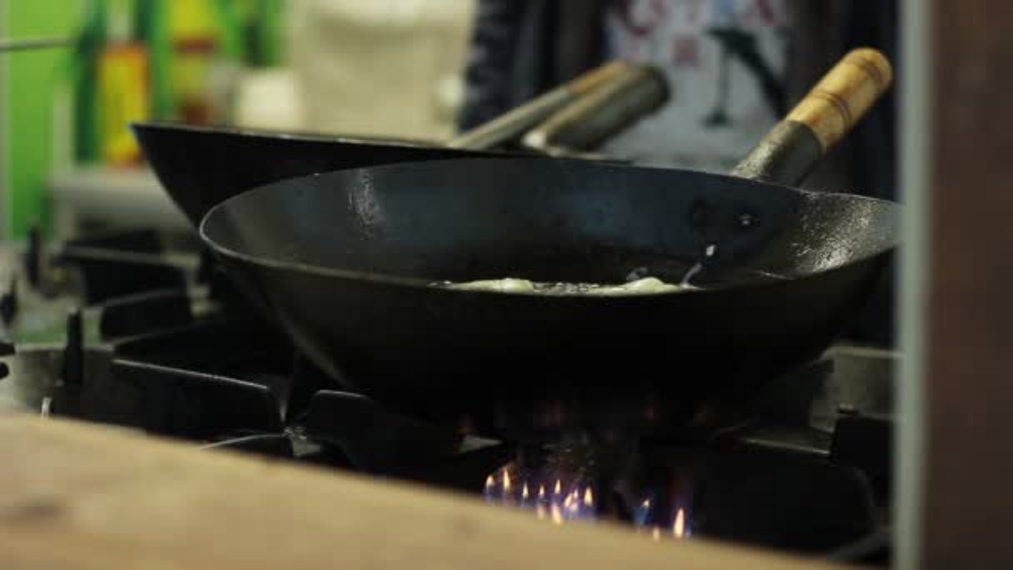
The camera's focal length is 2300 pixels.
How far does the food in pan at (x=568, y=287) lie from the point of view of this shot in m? approx. 1.27 m
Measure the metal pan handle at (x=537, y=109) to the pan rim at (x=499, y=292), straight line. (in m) approx. 0.55 m
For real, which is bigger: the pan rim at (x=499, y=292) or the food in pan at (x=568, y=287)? the pan rim
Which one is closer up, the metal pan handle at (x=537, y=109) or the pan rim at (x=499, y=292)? the pan rim
